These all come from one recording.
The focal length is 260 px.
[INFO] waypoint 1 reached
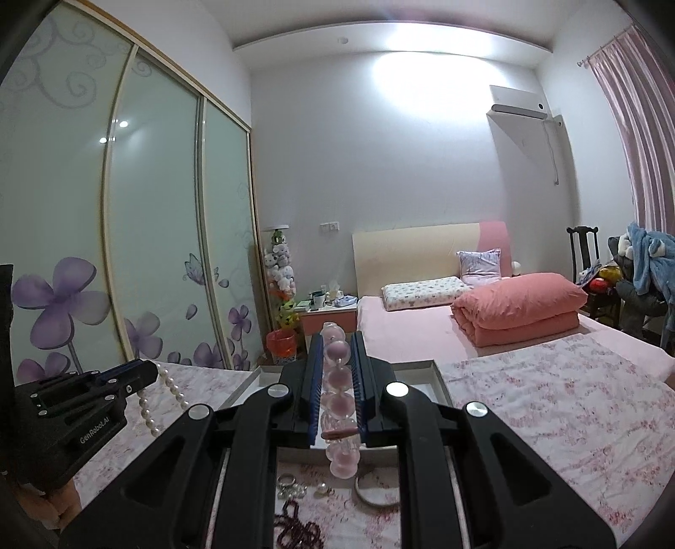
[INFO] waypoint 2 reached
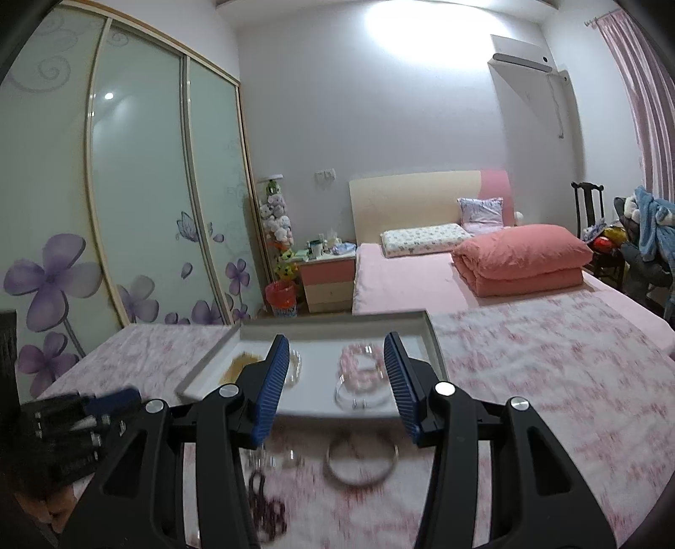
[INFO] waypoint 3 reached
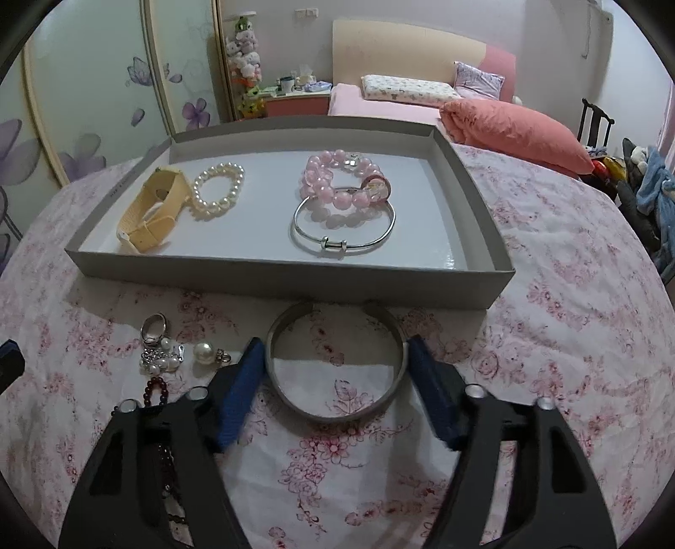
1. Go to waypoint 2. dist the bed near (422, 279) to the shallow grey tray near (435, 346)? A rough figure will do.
4 feet
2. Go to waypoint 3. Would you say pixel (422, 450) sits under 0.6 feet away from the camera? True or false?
true
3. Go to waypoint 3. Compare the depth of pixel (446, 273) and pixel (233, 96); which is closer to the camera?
pixel (446, 273)
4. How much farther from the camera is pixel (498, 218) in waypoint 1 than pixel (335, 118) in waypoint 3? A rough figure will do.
6 feet
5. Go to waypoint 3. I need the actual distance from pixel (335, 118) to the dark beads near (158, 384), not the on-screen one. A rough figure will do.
1 foot
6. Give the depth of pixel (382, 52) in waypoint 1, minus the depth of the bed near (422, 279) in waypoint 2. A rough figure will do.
2 feet
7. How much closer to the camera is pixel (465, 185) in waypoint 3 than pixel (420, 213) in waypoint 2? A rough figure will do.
6 feet
